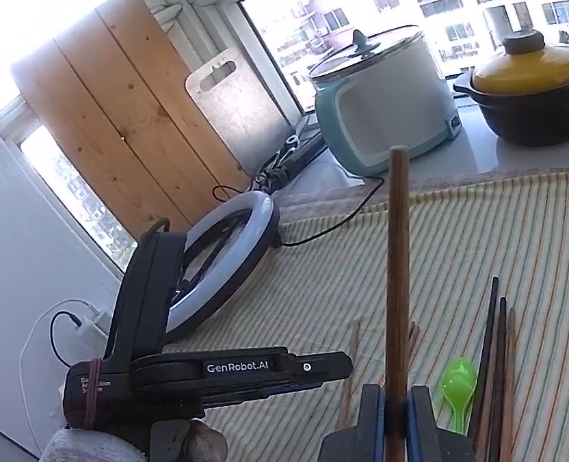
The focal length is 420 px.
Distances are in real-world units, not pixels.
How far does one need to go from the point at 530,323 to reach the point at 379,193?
0.280 meters

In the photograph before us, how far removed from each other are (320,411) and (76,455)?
7.55 inches

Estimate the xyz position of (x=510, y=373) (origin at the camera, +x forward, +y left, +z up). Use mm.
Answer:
(235, -145, -93)

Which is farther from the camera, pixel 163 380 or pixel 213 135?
pixel 213 135

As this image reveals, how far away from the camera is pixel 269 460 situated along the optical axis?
0.971 ft

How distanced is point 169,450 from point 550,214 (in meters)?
0.351

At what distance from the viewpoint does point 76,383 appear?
0.188 m

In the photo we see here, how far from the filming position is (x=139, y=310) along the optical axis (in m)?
0.221

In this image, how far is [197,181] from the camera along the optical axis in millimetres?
719

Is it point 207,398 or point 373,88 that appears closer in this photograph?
point 207,398

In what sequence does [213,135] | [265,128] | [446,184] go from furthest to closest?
[265,128]
[213,135]
[446,184]

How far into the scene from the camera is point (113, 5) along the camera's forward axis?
2.001 feet

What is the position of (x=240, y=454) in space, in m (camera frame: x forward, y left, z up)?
(0.316, 0.045, -0.182)

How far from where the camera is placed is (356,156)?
1.665 feet

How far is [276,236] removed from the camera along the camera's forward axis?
1.732ft

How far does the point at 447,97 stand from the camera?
0.515 m

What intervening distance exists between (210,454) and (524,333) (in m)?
0.224

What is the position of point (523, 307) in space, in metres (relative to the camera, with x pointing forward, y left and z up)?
(0.269, -0.174, -0.054)

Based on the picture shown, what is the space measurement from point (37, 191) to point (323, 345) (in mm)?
467

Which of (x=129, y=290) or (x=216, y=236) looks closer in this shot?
(x=129, y=290)

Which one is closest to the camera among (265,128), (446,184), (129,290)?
(129,290)

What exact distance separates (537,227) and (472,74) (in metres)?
0.239

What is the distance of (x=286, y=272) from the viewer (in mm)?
480
